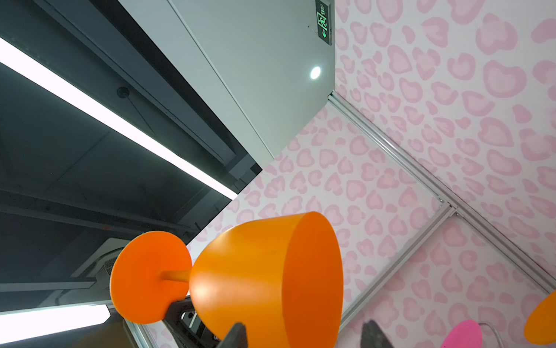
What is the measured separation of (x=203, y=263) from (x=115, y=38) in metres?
2.191

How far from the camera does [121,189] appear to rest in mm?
3098

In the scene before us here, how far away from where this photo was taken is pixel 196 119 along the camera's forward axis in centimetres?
272.8

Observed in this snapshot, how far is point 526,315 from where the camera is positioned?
0.603 metres

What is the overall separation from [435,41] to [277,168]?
0.610 metres

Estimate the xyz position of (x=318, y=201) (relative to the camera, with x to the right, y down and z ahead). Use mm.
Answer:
(148, 94, 874)

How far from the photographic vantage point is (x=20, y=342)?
1.935 feet

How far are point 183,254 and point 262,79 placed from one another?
2.171m

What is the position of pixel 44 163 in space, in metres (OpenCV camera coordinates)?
(-2.041, -0.073, 2.422)

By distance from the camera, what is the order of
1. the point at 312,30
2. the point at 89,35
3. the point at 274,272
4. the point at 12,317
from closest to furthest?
the point at 274,272
the point at 12,317
the point at 89,35
the point at 312,30

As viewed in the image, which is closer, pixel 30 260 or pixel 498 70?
pixel 498 70

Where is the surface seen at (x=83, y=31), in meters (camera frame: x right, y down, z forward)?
(-1.197, -0.820, 1.745)

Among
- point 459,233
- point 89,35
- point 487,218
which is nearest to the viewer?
point 487,218

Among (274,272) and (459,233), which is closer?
(274,272)

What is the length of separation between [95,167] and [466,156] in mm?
3169

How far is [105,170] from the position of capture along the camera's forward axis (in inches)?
111.81

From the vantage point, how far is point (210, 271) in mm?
156

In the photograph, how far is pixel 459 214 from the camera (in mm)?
714

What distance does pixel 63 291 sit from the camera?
240.2cm

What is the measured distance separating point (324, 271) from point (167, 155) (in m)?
2.157

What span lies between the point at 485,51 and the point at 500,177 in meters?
0.293

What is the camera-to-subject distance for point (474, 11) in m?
0.396

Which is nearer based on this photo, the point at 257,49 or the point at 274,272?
the point at 274,272
